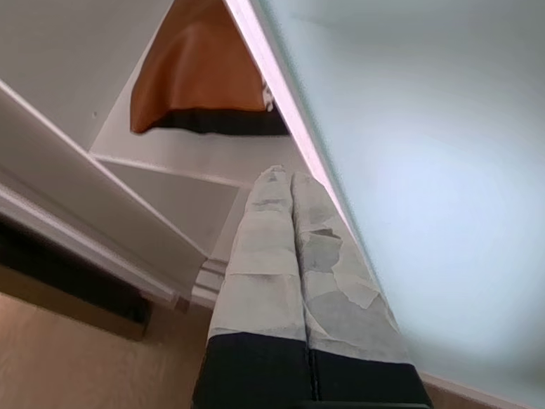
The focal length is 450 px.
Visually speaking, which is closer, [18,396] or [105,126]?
[105,126]

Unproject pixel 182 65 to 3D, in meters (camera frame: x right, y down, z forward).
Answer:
(-0.102, -0.157, 0.510)

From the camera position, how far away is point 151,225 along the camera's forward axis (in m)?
0.852

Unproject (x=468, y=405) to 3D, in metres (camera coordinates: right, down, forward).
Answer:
(0.356, 0.367, 0.841)

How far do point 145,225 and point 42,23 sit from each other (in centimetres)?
39.0

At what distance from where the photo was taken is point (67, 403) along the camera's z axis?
1101 mm

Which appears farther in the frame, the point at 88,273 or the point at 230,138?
the point at 88,273

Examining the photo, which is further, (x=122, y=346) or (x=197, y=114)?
(x=122, y=346)

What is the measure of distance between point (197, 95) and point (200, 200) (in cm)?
44.5

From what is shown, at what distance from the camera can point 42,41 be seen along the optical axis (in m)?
0.561

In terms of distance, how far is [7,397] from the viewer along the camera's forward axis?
3.855ft

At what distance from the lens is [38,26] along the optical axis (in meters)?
0.551

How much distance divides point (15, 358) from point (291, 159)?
1111 mm

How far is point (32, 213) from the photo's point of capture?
0.631 m

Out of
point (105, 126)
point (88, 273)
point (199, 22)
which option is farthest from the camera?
point (88, 273)

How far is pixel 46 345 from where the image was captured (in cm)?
119.2

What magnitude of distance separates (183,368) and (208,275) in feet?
0.748

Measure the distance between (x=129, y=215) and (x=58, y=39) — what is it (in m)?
0.320

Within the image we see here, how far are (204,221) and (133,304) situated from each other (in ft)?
0.974

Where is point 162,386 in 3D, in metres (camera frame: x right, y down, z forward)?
(-0.255, 0.423, 1.035)

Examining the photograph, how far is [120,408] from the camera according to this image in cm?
104.7

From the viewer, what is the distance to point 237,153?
56.1cm

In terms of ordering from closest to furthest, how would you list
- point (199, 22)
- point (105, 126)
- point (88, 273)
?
1. point (199, 22)
2. point (105, 126)
3. point (88, 273)
